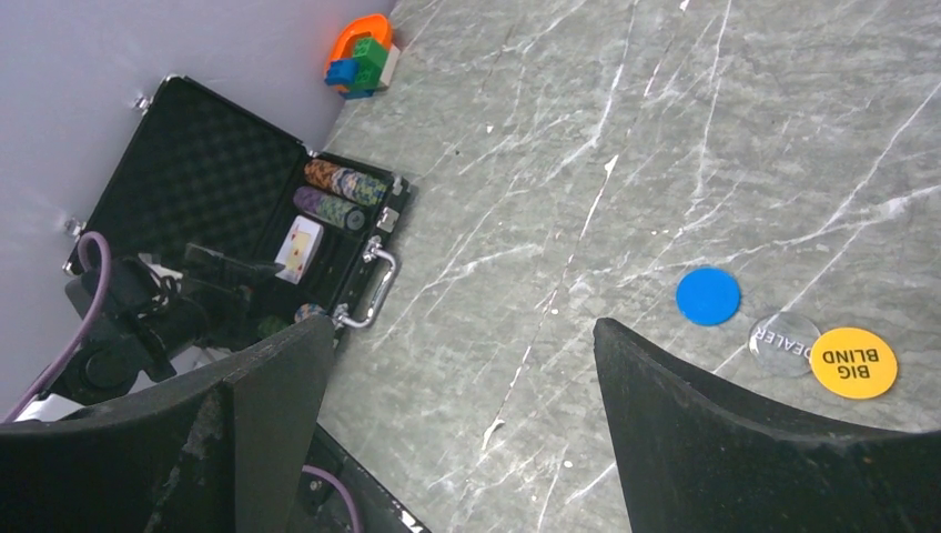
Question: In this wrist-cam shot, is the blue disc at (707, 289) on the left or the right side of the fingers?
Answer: Right for the blue disc at (707, 289).

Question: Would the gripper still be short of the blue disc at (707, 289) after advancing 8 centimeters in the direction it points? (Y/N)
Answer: Y

